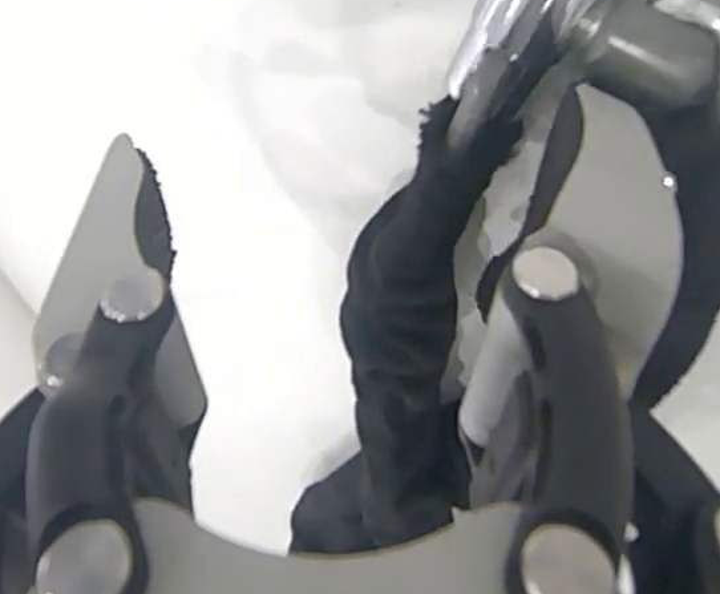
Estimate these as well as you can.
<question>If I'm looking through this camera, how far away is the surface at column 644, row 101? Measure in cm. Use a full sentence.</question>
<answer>The estimated depth of the surface at column 644, row 101 from the camera is 10.1 centimetres.</answer>
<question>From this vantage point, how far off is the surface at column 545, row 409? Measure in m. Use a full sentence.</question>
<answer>The surface at column 545, row 409 is at a depth of 0.077 metres.</answer>
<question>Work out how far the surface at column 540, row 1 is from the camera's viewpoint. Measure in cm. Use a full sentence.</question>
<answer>The camera sees the surface at column 540, row 1 at a depth of 9.4 centimetres.</answer>
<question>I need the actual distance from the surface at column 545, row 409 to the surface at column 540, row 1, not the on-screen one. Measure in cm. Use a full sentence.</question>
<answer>Measured point to point, the surface at column 545, row 409 and the surface at column 540, row 1 are 6.1 centimetres apart.</answer>
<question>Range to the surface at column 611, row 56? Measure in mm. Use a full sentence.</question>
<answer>Along the camera's viewing axis, the surface at column 611, row 56 is 96 millimetres out.</answer>
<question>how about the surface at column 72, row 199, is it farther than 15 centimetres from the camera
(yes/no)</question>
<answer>yes</answer>
